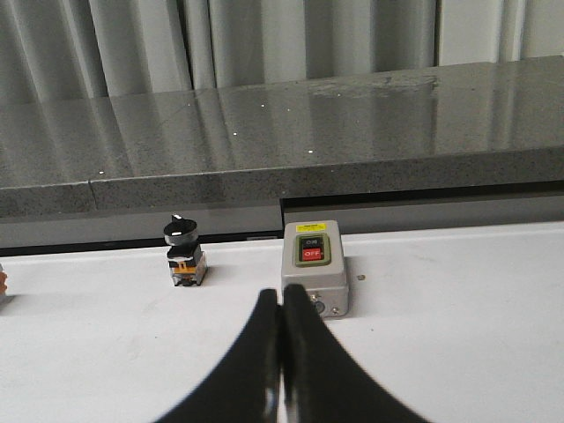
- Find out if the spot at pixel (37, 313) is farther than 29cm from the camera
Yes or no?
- Yes.
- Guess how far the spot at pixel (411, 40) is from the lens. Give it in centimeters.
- In this image, the depth of the spot at pixel (411, 40) is roughly 102cm.
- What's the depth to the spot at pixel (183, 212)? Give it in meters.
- The spot at pixel (183, 212) has a depth from the camera of 0.53m.
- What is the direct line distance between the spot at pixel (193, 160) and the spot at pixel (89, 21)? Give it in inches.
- Between the spot at pixel (193, 160) and the spot at pixel (89, 21), the distance is 28in.
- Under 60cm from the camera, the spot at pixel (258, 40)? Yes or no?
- No.
